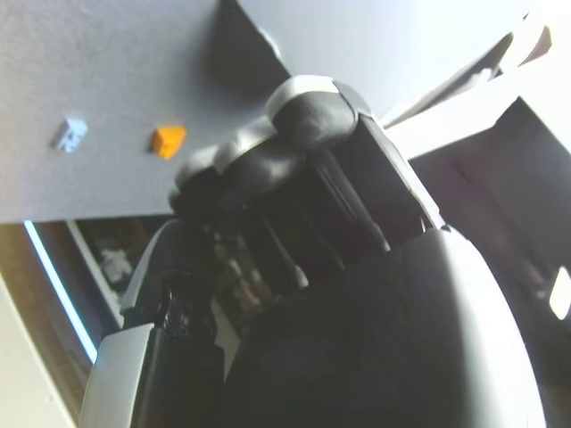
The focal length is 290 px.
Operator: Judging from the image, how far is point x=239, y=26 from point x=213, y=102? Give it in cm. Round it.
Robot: Around 10 cm, point to point.
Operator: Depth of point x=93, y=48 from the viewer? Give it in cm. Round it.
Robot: 22 cm.
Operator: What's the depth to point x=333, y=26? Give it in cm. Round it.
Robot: Close to 20 cm.
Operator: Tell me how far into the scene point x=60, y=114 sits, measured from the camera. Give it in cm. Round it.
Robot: Depth: 25 cm.
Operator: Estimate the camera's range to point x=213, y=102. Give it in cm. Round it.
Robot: Somewhere near 35 cm.
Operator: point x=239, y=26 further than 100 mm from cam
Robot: yes
